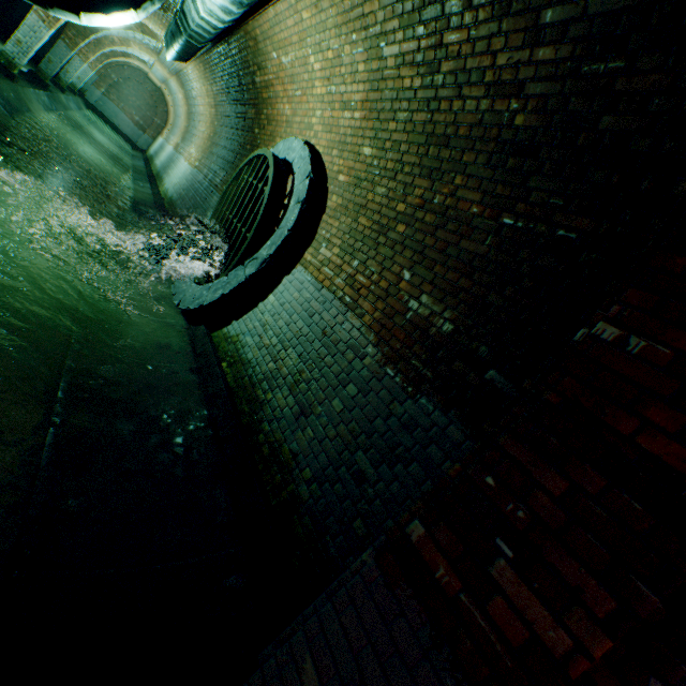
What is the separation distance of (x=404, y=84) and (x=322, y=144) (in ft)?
6.47

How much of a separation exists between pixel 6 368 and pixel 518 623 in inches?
153

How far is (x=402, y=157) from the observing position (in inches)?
143

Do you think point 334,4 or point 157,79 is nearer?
point 334,4

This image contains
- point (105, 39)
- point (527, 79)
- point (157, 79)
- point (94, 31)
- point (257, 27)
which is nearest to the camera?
point (527, 79)

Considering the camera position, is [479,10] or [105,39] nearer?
[479,10]

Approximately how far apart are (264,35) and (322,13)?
2.39m

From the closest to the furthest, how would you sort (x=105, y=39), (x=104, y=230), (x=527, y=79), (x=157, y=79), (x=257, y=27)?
(x=527, y=79)
(x=257, y=27)
(x=104, y=230)
(x=105, y=39)
(x=157, y=79)

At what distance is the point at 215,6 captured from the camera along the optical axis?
418cm

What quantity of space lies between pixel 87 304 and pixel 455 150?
4.58 m

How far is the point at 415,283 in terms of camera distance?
3129 mm

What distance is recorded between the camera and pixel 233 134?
9.60 metres

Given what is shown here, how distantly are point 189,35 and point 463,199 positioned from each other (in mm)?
6245

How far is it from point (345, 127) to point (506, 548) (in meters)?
4.94

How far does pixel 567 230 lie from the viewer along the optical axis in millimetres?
2252

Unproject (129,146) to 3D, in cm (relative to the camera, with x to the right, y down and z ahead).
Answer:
(-1599, -1470, 2564)

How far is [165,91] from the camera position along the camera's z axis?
23234 mm

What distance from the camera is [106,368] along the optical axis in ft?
11.9

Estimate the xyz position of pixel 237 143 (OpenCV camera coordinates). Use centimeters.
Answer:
(-281, -532, 912)

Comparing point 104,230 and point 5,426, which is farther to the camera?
point 104,230

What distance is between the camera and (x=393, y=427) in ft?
8.54

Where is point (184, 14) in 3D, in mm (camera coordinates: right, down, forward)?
(-2494, -5182, 5410)

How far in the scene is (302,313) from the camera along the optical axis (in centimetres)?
401
